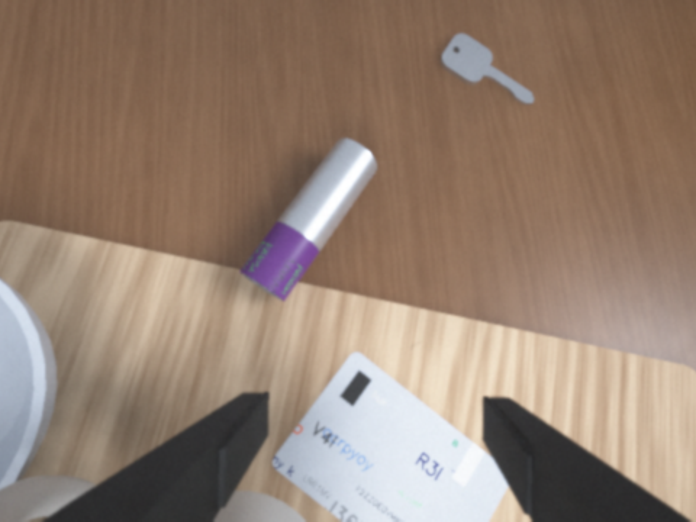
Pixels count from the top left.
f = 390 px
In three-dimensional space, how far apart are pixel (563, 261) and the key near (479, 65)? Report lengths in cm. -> approx 11.0 centimeters
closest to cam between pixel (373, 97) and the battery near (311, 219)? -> The battery near (311, 219) is closer.
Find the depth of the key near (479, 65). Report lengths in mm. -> About 198 millimeters from the camera.
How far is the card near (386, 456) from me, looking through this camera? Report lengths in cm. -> Somewhere near 15.5 centimeters.
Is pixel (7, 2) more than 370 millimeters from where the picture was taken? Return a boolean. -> False
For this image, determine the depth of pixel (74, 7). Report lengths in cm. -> Pixel (74, 7) sits about 18.3 centimeters away.
